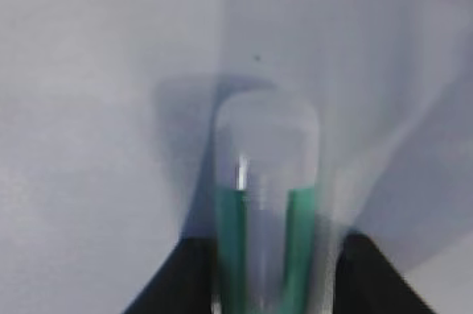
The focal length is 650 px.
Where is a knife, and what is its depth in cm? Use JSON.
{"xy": [270, 227], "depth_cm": 9.9}
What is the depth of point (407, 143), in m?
0.10
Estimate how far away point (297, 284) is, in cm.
10.8
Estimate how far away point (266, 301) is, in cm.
10.7
